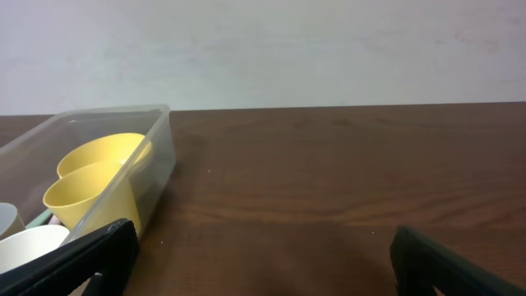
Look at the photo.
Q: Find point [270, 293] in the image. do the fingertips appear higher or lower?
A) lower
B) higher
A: B) higher
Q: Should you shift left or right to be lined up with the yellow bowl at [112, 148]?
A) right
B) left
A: B) left
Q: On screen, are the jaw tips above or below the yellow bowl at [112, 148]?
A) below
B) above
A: A) below
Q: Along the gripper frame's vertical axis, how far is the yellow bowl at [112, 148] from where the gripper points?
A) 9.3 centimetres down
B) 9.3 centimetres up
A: A) 9.3 centimetres down
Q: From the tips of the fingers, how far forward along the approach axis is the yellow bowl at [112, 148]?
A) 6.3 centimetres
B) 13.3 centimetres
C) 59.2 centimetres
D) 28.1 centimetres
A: D) 28.1 centimetres
